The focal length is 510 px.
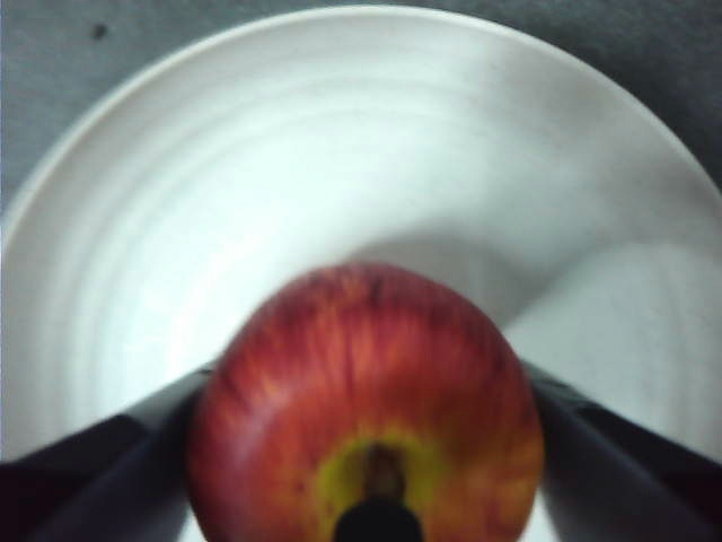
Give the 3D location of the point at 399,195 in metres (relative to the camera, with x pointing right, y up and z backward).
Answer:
(0.008, 0.020, -0.136)

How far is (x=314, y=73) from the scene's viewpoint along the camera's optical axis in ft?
0.396

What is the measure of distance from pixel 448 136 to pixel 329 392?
7.4 centimetres

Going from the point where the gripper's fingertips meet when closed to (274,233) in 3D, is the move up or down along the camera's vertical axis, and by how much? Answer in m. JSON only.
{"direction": "up", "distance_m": 0.036}

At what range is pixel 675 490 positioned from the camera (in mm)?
73

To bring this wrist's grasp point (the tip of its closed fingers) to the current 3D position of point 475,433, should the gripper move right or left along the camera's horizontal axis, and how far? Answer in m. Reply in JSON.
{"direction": "right", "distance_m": 0.018}

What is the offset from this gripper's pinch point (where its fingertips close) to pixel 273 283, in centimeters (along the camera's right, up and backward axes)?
(-2.7, 2.2, -0.9)

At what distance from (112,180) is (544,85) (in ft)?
0.340

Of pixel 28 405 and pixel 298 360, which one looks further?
pixel 28 405

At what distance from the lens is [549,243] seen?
5.18 inches

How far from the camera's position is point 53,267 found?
0.418 feet

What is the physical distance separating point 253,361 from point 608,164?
91mm

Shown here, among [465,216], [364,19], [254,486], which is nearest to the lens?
[254,486]

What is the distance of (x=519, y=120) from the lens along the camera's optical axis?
0.392ft

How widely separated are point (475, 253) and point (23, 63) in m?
0.137

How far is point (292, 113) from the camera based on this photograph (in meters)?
0.127

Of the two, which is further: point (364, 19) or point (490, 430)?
point (364, 19)

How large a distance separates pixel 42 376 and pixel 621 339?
152mm

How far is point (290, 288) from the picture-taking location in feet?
0.317

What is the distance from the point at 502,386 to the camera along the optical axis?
0.290 feet

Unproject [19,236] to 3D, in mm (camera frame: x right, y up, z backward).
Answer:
(-83, 8, -121)

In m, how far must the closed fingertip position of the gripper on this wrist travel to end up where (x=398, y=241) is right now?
0.035

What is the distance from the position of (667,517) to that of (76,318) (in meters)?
0.137

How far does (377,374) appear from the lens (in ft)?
0.267

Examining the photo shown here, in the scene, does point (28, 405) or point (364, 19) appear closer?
point (364, 19)

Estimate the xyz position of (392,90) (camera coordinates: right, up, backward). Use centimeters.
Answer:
(0.5, 4.3, -12.3)

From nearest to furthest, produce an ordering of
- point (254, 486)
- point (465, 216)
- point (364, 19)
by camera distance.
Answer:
point (254, 486), point (364, 19), point (465, 216)
